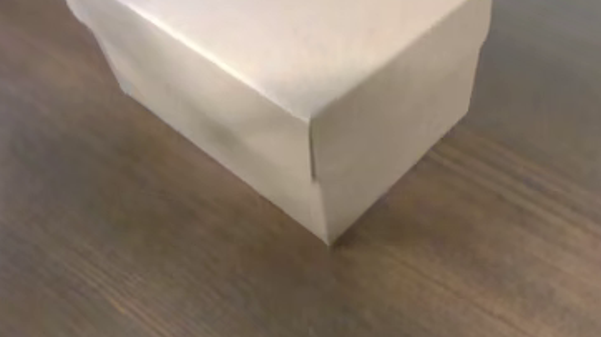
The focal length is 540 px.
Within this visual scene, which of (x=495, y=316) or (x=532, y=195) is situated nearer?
(x=495, y=316)

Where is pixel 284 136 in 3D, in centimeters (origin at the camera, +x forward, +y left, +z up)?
(23.9, 0.6, 1.4)

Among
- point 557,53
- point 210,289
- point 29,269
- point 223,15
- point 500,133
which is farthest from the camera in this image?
point 557,53

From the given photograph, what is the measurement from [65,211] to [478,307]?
23.7 cm

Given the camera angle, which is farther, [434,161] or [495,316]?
[434,161]

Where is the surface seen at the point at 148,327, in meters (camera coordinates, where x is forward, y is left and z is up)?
(0.278, 0.073, -0.079)

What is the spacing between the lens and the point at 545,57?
0.373m

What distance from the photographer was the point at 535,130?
1.084 feet

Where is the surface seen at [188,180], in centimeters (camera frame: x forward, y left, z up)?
(33.5, 6.5, -0.7)

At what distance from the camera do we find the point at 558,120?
0.333 metres

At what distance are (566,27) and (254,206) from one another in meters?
0.277

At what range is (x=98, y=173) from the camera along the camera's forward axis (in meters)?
0.346

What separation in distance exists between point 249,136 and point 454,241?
12.2 cm

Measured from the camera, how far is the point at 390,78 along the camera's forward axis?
24.2 centimetres

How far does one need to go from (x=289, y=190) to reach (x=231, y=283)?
5.7cm

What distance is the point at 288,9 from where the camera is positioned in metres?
0.261

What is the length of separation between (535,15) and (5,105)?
15.28 inches

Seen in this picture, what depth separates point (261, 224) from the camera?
30.9cm

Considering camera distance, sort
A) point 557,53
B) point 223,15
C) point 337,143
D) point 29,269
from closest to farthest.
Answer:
point 337,143 → point 223,15 → point 29,269 → point 557,53

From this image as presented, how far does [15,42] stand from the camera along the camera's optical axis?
1.440ft

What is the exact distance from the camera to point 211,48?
24.8 centimetres

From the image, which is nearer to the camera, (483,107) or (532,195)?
(532,195)

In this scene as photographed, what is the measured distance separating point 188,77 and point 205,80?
0.058 ft
